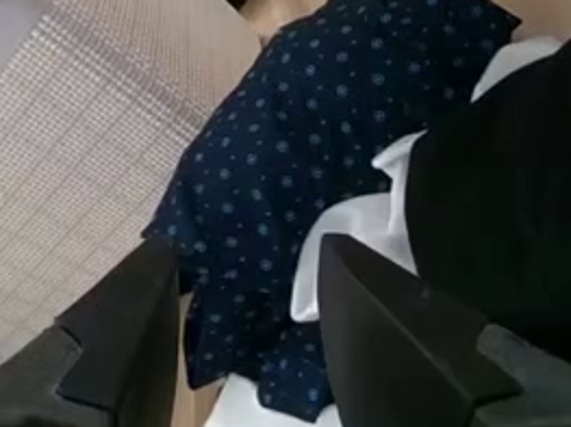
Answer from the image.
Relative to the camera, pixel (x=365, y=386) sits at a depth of 8.6cm.
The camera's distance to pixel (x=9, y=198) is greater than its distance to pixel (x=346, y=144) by 10.1cm.
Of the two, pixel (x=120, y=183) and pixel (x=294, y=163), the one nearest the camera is pixel (x=294, y=163).
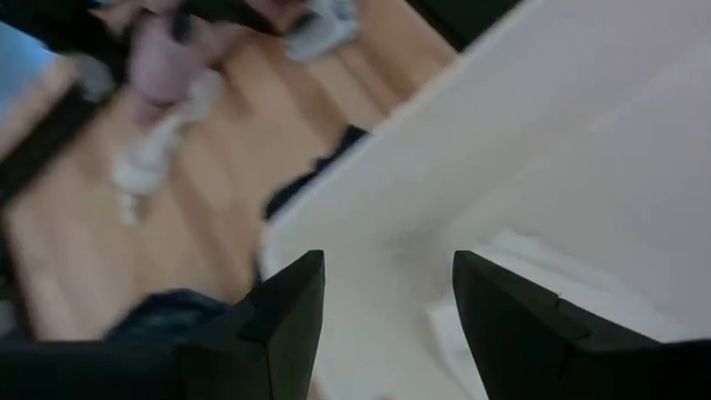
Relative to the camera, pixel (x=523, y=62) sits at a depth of 19.4cm.
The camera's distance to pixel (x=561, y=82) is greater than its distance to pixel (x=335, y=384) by 5.6cm.
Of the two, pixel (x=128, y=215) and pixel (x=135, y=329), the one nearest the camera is pixel (x=135, y=329).
